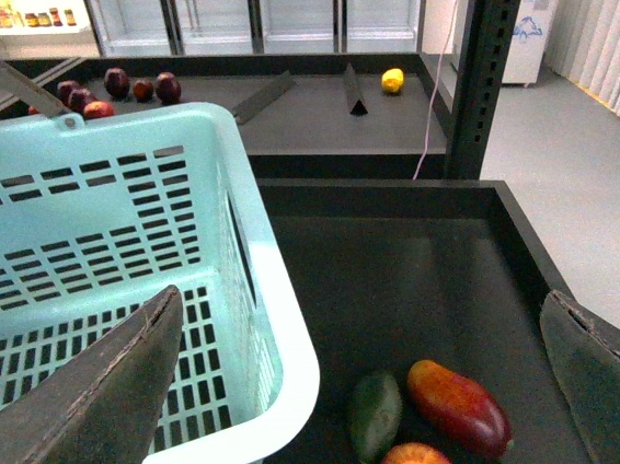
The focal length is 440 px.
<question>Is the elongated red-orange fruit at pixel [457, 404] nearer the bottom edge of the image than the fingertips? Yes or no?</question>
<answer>Yes.</answer>
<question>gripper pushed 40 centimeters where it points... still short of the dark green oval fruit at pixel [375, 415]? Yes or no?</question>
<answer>No</answer>
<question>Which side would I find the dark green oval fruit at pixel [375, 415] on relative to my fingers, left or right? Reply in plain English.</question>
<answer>My answer: right.</answer>
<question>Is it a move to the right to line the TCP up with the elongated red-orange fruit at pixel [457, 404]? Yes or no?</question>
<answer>Yes</answer>
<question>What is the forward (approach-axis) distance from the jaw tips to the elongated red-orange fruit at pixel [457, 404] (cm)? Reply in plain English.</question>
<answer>Approx. 22.0 centimeters.</answer>
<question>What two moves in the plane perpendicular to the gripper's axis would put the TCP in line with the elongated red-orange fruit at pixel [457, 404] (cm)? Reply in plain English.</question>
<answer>It's 13.2 centimeters right and 34.6 centimeters down.</answer>
